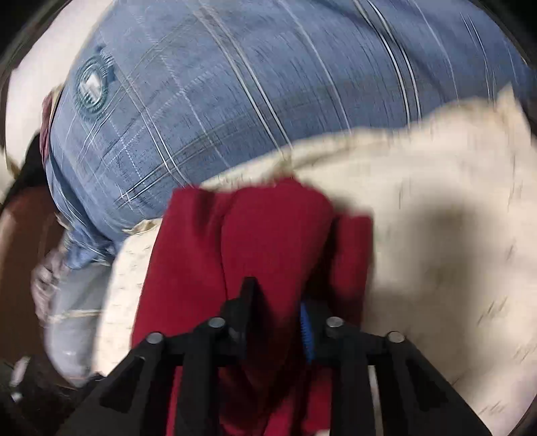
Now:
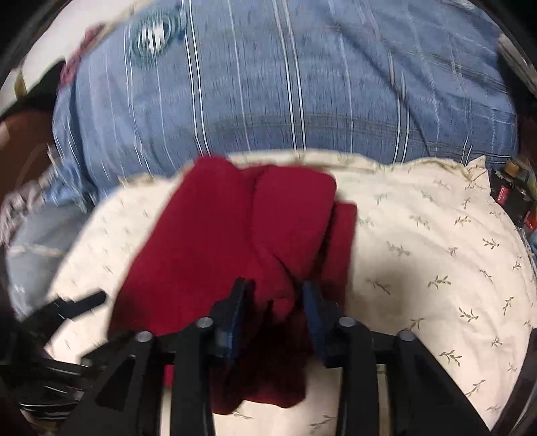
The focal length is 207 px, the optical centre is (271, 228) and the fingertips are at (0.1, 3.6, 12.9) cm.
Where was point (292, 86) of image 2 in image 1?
[243, 75]
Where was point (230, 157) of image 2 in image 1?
[204, 185]
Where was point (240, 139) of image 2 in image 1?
[214, 159]
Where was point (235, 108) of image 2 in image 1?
[193, 127]
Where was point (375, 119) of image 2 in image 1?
[363, 74]
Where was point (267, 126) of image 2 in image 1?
[236, 135]
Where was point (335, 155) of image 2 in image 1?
[330, 139]
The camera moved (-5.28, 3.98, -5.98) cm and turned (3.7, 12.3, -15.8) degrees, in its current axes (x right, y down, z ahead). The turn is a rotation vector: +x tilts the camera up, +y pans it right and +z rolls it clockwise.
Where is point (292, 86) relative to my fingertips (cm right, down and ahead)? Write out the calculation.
In image 1: (243, 75)
Lens distortion: significant, but it mostly cancels in the depth
Corrected for the turn = (243, 75) rotated by (-3.7, -12.3, 15.8) degrees = (240, 83)
Shift in x = 240 - 292 = -52 px
Pixels from centre = 240 - 271 = -31 px
Depth = (focal length * move right - pixels from centre * move ahead) / shift = (207 * (-5.28) - (-31) * (-5.98)) / (-52) = (-1092.96 - 185.38) / (-52) = -1278.34 / (-52) = 24.6 cm
Right of the camera ≈ 3.0 cm
Down from the camera ≈ -20.5 cm
From the fingertips = (right, down, depth) - fingertips = (3.0, -20.5, 24.6) - (0.1, 3.6, 12.9) = (2.9, -24.1, 11.7) cm
Would the fingertips close on that exact spot? no
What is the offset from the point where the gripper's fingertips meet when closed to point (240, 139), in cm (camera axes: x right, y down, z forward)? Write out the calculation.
In image 1: (214, 159)
Lens distortion: small
Corrected for the turn = (214, 159) rotated by (-3.7, -12.3, 15.8) degrees = (186, 149)
Shift in x = 186 - 240 = -54 px
Pixels from centre = 186 - 271 = -85 px
Depth = (focal length * move right - pixels from centre * move ahead) / shift = (207 * (-5.28) - (-85) * (-5.98)) / (-54) = (-1092.96 - 508.3) / (-54) = -1601.26 / (-54) = 29.7 cm
Right of the camera ≈ -4.8 cm
Down from the camera ≈ -13.9 cm
From the fingertips = (right, down, depth) - fingertips = (-4.8, -13.9, 29.7) - (0.1, 3.6, 12.9) = (-4.9, -17.5, 16.8) cm
Would the fingertips close on that exact spot? no
